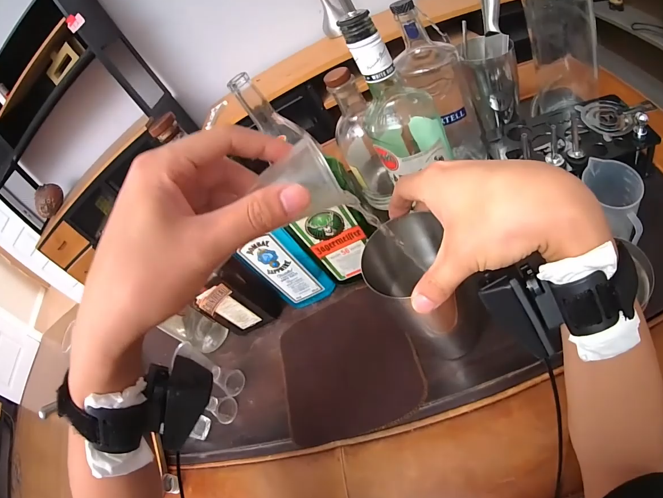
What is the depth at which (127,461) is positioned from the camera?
0.514 ft

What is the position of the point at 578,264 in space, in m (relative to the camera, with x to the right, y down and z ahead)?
(0.123, 0.006, 0.143)

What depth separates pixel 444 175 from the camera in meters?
0.197

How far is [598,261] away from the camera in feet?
0.446

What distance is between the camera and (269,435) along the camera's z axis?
15.85 inches

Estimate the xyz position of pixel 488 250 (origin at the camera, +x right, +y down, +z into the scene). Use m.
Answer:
(0.084, 0.000, 0.175)

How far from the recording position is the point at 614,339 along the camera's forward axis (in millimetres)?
141

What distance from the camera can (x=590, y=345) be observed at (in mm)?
152

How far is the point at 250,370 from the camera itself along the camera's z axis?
0.481 m

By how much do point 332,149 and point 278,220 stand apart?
0.354 meters

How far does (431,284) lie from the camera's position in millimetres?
217

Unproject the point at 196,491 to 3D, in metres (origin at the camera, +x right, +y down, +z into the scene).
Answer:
(-0.208, 0.345, 0.393)

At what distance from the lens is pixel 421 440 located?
0.314m

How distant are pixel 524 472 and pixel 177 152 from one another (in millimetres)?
372

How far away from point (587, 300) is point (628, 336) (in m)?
0.037
